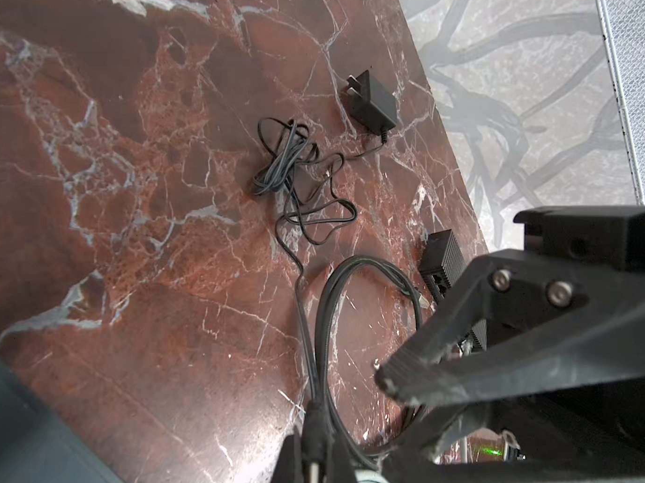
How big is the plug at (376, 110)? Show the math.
Actual size ≈ 6.3 cm
Edges: (347, 80), (393, 127)
Apparent size = sqrt((393 - 347)^2 + (127 - 80)^2) = 66 px
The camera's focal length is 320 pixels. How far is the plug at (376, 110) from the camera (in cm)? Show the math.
Distance = focal length * actual size / apparent size = 320 * 6.3 / 66 = 30.5 cm
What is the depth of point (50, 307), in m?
0.128
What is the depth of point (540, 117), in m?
0.511
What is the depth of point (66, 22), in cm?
14.8
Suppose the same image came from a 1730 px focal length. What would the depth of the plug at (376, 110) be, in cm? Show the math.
Distance = focal length * actual size / apparent size = 1730 * 6.3 / 66 = 165.1 cm
